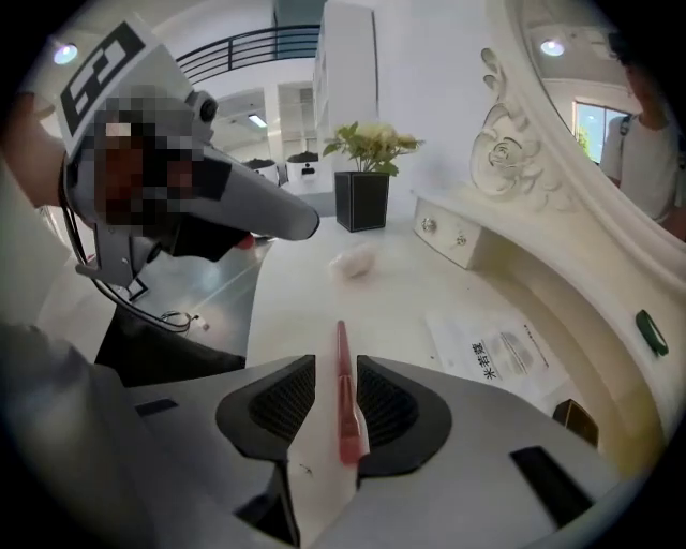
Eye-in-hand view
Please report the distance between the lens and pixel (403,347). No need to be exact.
In this image, the depth of pixel (403,347) is roughly 133 mm.
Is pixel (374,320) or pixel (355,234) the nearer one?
Looking at pixel (374,320) and pixel (355,234), what sits nearer the lens is pixel (374,320).
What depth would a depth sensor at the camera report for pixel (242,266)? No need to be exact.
The distance from the camera to pixel (242,266) comes out to 1763 mm.
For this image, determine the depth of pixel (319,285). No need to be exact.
The distance from the camera to pixel (319,285) is 207 mm.
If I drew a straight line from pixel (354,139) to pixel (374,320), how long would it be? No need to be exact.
The estimated distance from pixel (374,320) to pixel (354,139) is 405 mm.
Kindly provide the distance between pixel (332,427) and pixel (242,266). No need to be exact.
The distance separating pixel (332,427) and pixel (242,266) is roughly 2054 mm.
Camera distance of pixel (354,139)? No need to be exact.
The distance from the camera to pixel (354,139) comes out to 320 mm.
